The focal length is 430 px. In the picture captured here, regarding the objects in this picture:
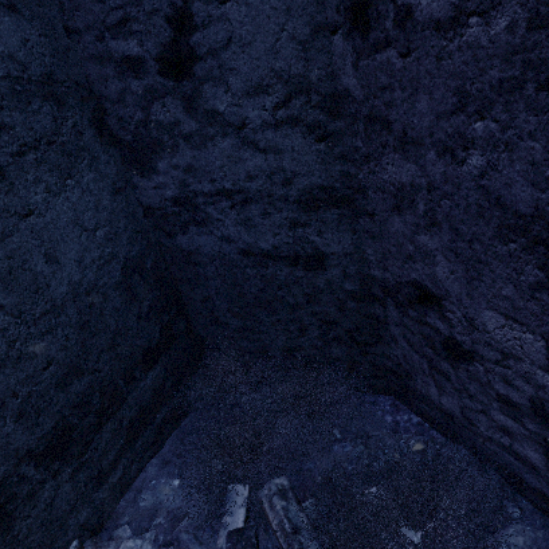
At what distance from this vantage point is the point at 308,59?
8.68ft

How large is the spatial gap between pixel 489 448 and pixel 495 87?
2208 millimetres

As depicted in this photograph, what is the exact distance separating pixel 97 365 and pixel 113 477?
89 cm

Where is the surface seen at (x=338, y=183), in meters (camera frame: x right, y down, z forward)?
(0.45, -0.61, 2.94)

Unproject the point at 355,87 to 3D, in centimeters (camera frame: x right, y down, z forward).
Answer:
(47, -107, 250)

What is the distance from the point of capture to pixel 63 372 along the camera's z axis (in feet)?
10.0

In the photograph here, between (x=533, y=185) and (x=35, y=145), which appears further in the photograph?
(x=35, y=145)

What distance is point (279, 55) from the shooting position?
2705mm

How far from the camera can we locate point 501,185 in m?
1.87

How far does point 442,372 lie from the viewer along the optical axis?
9.29 feet

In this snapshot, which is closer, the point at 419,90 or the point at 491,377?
the point at 419,90

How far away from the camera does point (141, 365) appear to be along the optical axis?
3.67m

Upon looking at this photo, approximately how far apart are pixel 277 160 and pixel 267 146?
4.3 inches

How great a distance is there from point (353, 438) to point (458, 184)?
7.24 feet

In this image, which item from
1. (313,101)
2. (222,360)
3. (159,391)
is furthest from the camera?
(222,360)

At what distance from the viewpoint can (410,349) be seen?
309 cm

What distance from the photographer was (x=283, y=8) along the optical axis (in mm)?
2569

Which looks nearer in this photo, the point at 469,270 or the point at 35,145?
the point at 469,270

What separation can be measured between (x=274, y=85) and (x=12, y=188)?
1760 millimetres

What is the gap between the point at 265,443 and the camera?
128 inches

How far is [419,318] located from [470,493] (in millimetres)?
1099

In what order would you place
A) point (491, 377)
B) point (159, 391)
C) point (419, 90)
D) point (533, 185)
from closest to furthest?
point (533, 185) → point (419, 90) → point (491, 377) → point (159, 391)

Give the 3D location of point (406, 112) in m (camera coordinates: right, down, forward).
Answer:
(0.69, -0.83, 2.22)
